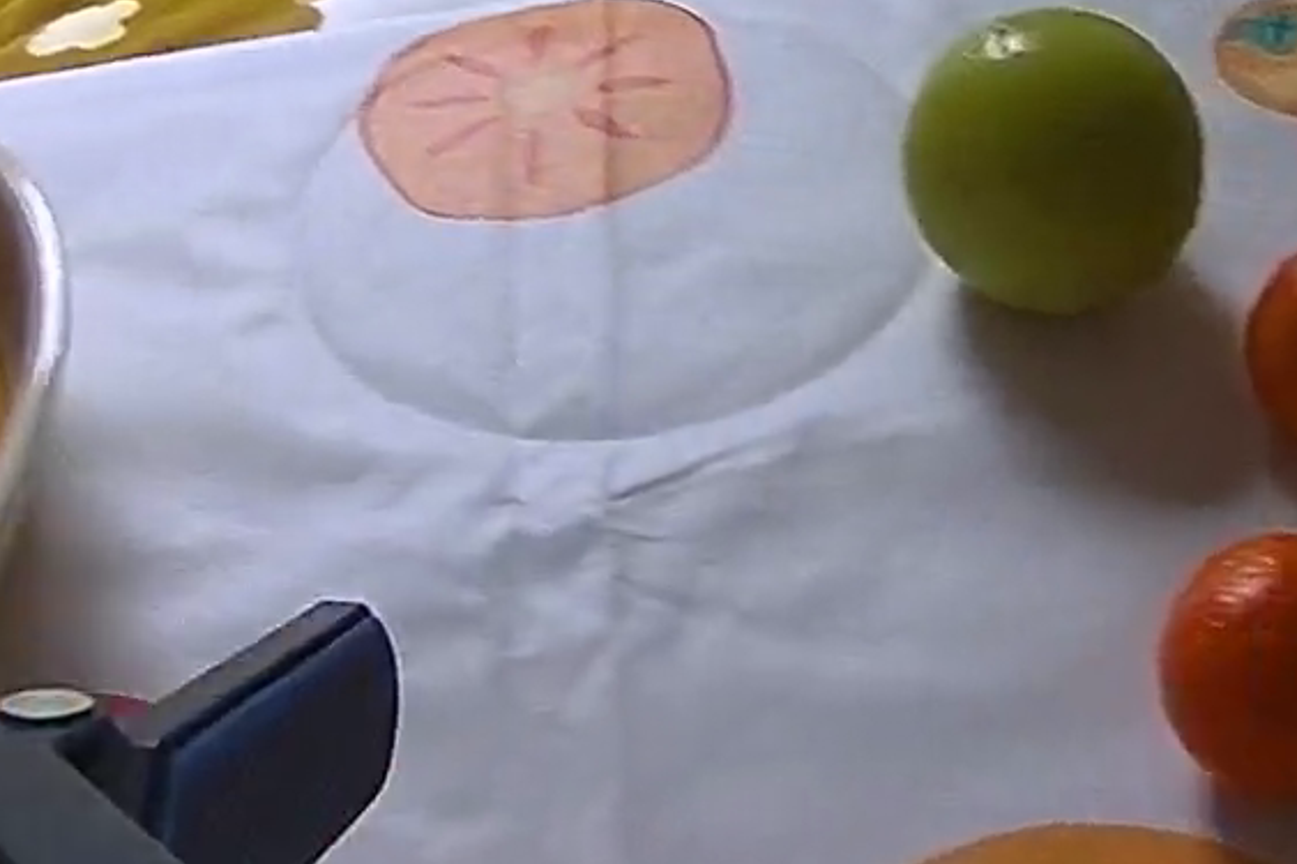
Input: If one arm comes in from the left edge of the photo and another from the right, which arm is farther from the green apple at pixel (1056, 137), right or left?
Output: left
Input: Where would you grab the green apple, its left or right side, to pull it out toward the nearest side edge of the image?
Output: right
